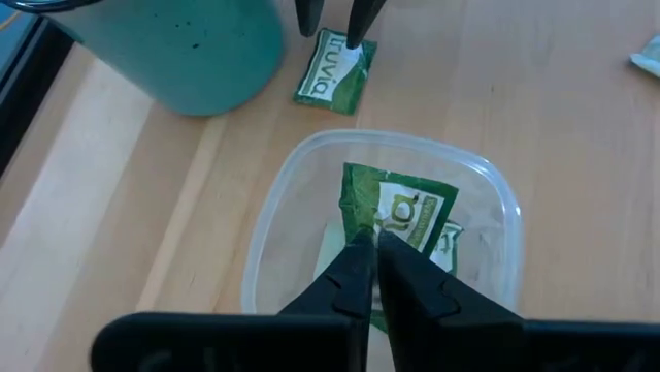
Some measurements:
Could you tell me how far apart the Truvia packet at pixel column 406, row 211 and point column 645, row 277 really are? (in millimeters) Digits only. 107
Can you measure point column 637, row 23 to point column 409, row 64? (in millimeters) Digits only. 116
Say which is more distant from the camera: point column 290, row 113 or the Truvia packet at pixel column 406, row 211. point column 290, row 113
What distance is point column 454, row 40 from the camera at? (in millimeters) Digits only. 191
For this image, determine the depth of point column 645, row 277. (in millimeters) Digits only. 137
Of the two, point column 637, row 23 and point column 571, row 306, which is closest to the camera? point column 571, row 306
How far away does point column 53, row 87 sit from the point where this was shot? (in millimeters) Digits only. 248
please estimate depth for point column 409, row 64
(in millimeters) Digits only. 192
